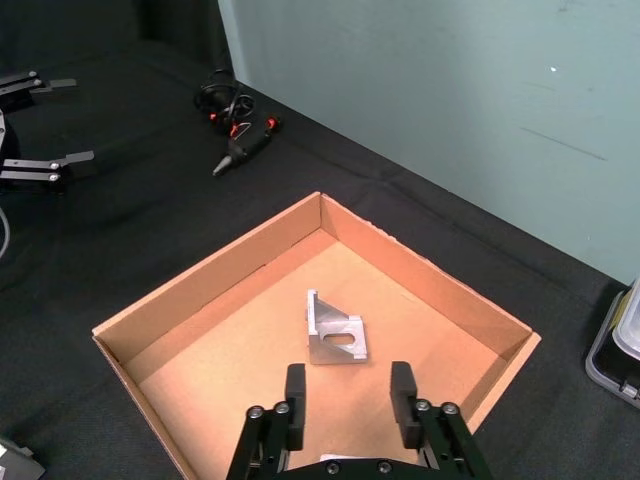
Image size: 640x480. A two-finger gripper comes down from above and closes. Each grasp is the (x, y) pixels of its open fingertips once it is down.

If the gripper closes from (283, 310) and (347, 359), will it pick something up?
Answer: No

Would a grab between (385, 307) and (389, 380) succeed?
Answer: No

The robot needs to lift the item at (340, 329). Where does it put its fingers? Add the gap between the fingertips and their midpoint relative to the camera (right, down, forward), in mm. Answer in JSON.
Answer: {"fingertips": [[324, 373], [330, 300]], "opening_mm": 58, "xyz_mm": [6, 66, 278]}

